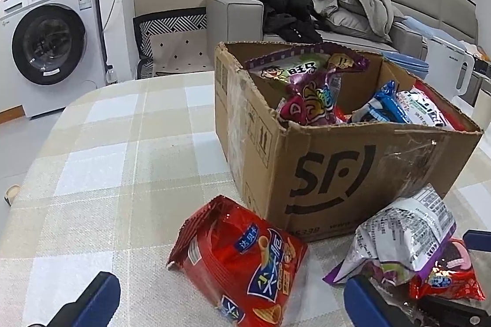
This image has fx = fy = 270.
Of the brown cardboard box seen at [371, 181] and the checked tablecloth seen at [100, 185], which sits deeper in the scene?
the checked tablecloth
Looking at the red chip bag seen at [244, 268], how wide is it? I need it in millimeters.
97 mm
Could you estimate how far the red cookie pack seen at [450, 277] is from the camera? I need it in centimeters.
15.9 cm
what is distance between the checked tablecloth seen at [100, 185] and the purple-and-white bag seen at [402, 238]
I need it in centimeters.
33.4 cm
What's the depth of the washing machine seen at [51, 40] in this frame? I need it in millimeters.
1529 mm
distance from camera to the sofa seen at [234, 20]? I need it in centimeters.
151.1 cm
